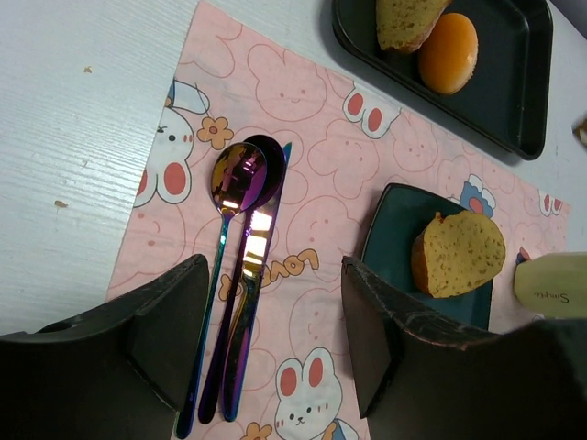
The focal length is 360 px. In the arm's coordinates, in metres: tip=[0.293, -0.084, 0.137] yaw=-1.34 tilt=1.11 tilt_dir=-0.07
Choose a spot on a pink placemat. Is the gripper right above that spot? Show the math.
Pink placemat: pixel (303, 183)
Where the gripper would land: (190, 267)
Offset right in the picture: about 0.089 m
Offset up in the picture: about 0.070 m
Picture right, in the arm's axes = (cos(yaw), sin(yaw)) = (cos(-1.34), sin(-1.34)) = (0.229, -0.973)
Picture up, in the arm's axes = (-sin(yaw), cos(yaw)) = (0.973, 0.229)
Move = offset right * picture right + offset up * picture up = 0.089 * (0.229, -0.973) + 0.070 * (0.973, 0.229) = (0.088, -0.071) m
Target = tip + move = (0.293, -0.084) + (0.088, -0.071) = (0.381, -0.155) m
Length of the move = sqrt(0.088^2 + (-0.071)^2) = 0.113 m
Lined up (within 0.02 m)? 0.113 >= 0.02, so no
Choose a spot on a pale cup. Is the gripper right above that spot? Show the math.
Pale cup: pixel (550, 284)
Where the gripper would land: (190, 267)
Offset right in the picture: about 0.391 m
Offset up in the picture: about -0.016 m
Picture right, in the arm's axes = (cos(yaw), sin(yaw)) = (cos(-1.34), sin(-1.34)) = (0.229, -0.973)
Picture up, in the arm's axes = (-sin(yaw), cos(yaw)) = (0.973, 0.229)
Move = offset right * picture right + offset up * picture up = 0.391 * (0.229, -0.973) + (-0.016) * (0.973, 0.229) = (0.074, -0.384) m
Target = tip + move = (0.293, -0.084) + (0.074, -0.384) = (0.367, -0.468) m
Length of the move = sqrt(0.074^2 + (-0.384)^2) = 0.391 m
Lined up (within 0.02 m)? 0.391 >= 0.02, so no
